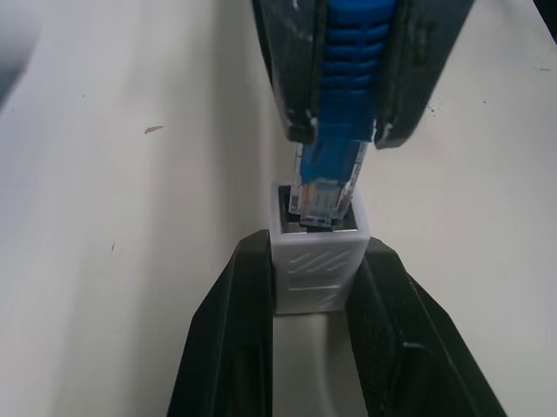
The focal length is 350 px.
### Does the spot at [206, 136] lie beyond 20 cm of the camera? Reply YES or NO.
NO

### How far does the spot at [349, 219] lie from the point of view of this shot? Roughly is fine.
7 cm

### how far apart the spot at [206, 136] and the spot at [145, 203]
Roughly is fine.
3 cm

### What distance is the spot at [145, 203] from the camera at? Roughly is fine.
11 cm

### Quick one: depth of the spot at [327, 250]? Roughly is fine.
7 cm

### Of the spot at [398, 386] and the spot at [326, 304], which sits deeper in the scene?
The spot at [326, 304]

